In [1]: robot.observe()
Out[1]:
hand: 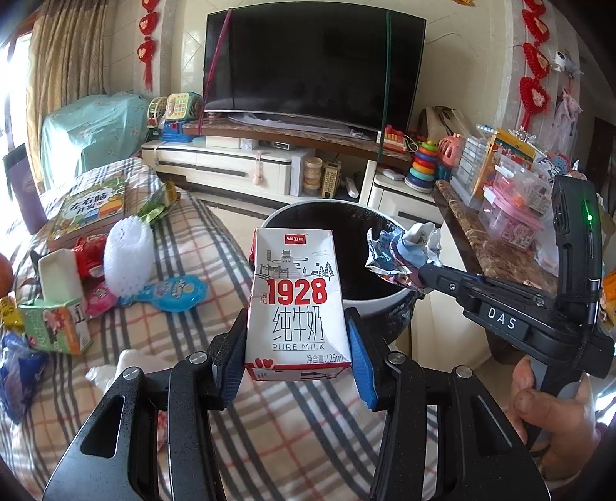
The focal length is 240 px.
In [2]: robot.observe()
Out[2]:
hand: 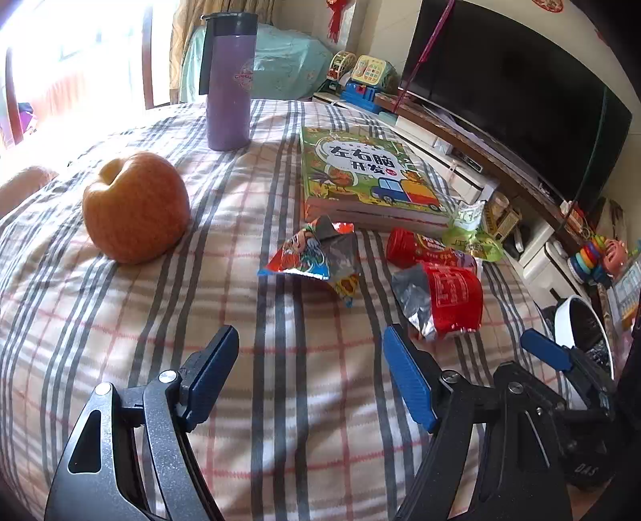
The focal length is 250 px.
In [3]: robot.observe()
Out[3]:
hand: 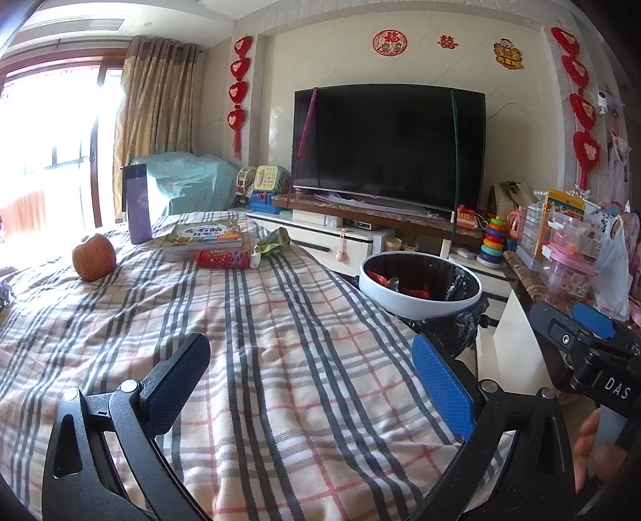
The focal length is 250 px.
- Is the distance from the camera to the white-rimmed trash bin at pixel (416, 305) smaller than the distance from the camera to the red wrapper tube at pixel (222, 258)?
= yes
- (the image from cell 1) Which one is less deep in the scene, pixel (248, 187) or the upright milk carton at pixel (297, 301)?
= upright milk carton at pixel (297, 301)
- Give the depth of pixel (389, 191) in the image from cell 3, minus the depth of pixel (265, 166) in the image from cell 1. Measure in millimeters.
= 185
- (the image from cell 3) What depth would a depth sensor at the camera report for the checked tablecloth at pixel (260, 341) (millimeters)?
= 245
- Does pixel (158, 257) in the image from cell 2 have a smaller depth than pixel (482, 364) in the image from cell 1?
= yes
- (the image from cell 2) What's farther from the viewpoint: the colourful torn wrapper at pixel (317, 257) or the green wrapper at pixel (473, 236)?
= green wrapper
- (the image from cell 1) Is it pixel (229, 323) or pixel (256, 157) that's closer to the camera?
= pixel (229, 323)
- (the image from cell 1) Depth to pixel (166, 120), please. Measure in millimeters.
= 1254
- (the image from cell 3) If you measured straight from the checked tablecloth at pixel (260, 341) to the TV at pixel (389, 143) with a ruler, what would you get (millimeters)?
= 1335
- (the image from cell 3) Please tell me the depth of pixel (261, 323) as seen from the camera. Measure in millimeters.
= 271
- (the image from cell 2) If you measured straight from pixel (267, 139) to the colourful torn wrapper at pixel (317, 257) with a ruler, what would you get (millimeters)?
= 240
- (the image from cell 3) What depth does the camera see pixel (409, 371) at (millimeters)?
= 203
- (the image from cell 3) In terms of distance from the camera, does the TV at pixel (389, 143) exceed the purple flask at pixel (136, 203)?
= yes
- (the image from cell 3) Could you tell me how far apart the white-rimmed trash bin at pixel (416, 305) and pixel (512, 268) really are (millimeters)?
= 635
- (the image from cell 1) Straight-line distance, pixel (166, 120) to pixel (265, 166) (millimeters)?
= 871
